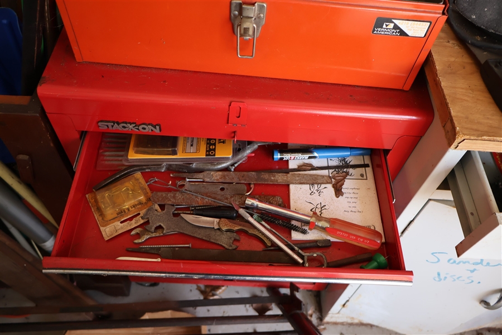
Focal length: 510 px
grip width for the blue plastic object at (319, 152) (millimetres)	15
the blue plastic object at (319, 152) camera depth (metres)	0.762
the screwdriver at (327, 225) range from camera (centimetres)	68.6
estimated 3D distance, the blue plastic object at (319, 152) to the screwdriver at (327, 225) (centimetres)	12.6
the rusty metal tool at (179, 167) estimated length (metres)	0.267
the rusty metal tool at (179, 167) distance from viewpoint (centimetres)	74.9
